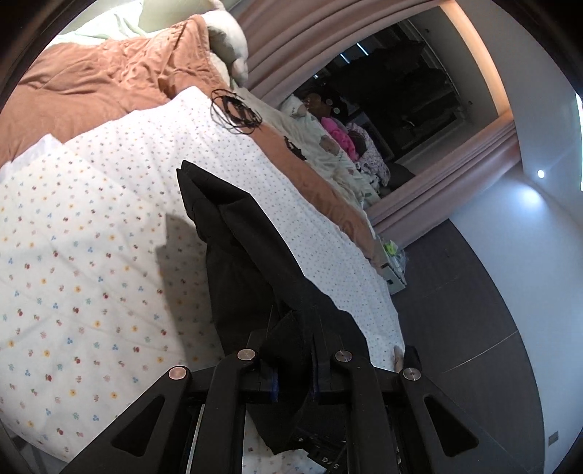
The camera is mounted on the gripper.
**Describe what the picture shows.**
A wide-angle view of a bedroom shows a black gripper over a bed with a white patterned sheet, a black garment and a coiled black cable on it, beside a dark floor and curtains.

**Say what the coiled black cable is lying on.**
The coiled black cable is lying on the bed.

**Can you tell how far the dark floor at (473, 313) is from the camera in m? Tell me briefly.**
About 1.31m from the camera.

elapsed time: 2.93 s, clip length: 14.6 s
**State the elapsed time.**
The elapsed time is 2.93 s.

